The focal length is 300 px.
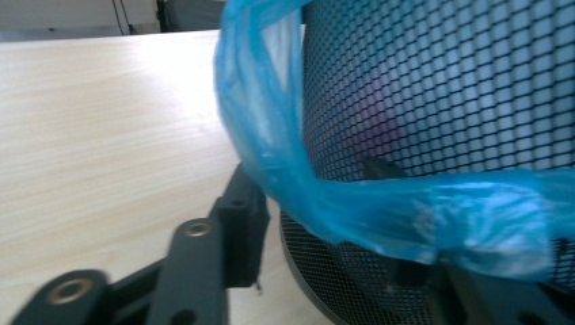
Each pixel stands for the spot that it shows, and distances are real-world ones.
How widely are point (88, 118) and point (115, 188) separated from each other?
103 millimetres

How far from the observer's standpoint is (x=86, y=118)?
0.29 meters

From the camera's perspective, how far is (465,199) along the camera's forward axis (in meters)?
0.06

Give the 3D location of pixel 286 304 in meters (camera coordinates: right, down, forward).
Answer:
(-0.001, 0.098, 0.203)

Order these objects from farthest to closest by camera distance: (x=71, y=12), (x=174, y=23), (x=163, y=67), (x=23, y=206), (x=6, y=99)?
(x=71, y=12) → (x=174, y=23) → (x=163, y=67) → (x=6, y=99) → (x=23, y=206)

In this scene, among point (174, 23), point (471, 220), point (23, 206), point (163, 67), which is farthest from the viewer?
point (174, 23)

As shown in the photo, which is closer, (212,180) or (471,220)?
(471,220)

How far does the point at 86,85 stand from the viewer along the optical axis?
0.33 meters

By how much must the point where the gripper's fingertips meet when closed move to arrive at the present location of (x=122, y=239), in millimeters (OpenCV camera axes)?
(-130, 48, 100)

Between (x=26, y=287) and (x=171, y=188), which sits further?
(x=171, y=188)

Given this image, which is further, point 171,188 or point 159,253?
point 171,188

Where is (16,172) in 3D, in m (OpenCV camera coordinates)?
(-0.219, 0.008, 0.236)

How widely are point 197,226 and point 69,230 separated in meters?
0.20

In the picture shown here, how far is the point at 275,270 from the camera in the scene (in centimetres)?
21.8

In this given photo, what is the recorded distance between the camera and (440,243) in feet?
0.21

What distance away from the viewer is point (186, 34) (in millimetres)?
472

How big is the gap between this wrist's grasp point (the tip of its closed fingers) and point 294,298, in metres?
0.13

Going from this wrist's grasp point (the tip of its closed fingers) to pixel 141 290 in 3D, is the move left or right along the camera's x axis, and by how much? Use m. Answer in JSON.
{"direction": "left", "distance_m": 0.042}

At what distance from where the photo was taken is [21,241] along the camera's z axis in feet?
0.65

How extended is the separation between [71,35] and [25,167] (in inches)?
59.91

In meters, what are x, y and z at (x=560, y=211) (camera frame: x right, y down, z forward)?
(0.057, 0.010, 0.061)

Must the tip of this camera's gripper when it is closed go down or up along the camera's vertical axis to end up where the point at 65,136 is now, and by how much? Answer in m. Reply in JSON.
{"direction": "up", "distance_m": 0.032}

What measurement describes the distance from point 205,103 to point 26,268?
223 mm

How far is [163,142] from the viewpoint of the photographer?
0.29m

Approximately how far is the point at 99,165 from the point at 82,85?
5.28 inches

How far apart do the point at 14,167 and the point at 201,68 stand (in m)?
0.24

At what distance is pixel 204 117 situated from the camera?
1.080 ft
